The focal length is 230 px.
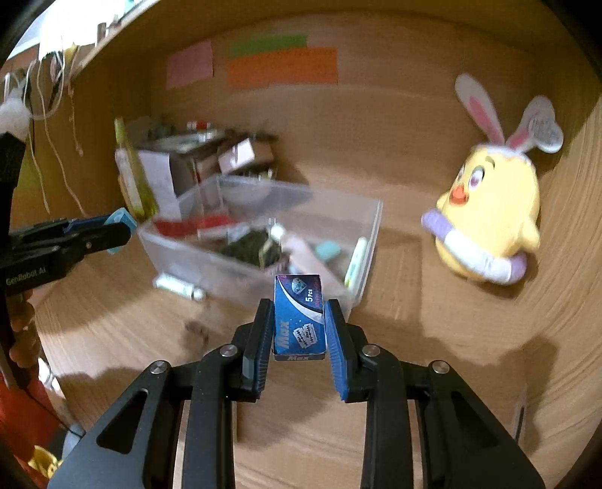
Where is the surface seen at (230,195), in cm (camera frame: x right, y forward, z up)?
(-10.7, 35.6, 8.7)

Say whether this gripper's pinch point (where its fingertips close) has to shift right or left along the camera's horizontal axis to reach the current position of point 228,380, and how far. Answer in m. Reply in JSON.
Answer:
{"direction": "left", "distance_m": 0.024}

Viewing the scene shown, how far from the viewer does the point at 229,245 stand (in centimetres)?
24.3

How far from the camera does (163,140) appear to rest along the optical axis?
13.95 inches

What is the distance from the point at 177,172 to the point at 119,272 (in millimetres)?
187

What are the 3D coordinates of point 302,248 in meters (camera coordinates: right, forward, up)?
(0.007, 0.278, 0.002)

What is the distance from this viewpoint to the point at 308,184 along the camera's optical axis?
0.417m

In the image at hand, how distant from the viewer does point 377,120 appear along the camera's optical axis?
30.1cm

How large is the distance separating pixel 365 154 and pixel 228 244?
10.13 inches

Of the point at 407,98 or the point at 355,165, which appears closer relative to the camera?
the point at 407,98

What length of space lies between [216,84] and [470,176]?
45.1cm

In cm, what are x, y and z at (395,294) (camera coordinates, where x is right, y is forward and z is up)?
(11.4, 24.9, -5.2)

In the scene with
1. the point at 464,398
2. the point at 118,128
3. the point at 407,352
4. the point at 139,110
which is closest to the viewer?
the point at 464,398

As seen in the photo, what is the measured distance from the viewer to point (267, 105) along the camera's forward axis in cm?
34.8

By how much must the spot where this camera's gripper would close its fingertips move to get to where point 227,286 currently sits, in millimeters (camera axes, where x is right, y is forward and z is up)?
(-70, 93, 0)

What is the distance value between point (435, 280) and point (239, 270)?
0.238 meters

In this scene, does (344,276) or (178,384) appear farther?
(344,276)

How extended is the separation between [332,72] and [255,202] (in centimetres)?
24.1

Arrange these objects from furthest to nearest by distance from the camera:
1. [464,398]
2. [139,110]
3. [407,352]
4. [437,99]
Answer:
[139,110] > [437,99] > [407,352] > [464,398]

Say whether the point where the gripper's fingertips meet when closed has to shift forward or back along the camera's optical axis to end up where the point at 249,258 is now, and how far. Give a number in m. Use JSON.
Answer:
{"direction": "forward", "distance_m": 0.115}

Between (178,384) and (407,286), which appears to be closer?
(178,384)

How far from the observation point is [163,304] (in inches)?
9.67

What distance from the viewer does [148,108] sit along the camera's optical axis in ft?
1.371

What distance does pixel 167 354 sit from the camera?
0.642ft

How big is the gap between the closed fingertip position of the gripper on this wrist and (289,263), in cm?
14.0

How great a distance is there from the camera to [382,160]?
0.338 m

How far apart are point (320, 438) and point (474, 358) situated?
174mm
